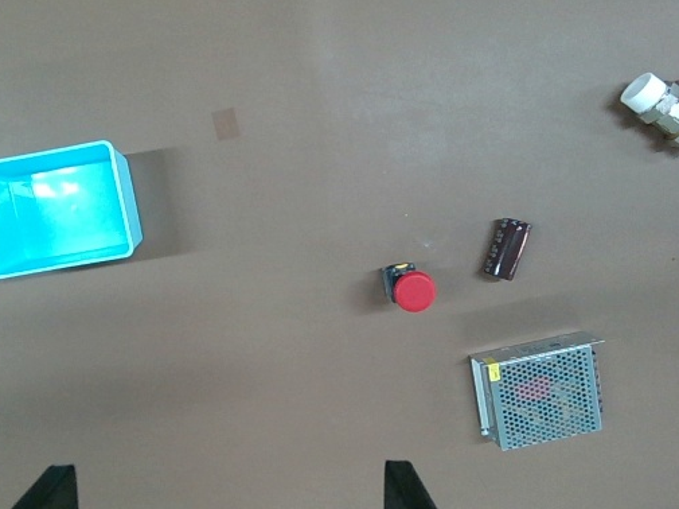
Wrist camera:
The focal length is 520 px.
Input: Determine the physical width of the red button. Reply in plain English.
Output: I'd estimate 3.9 centimetres.
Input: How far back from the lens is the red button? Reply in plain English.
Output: 48.6 centimetres.
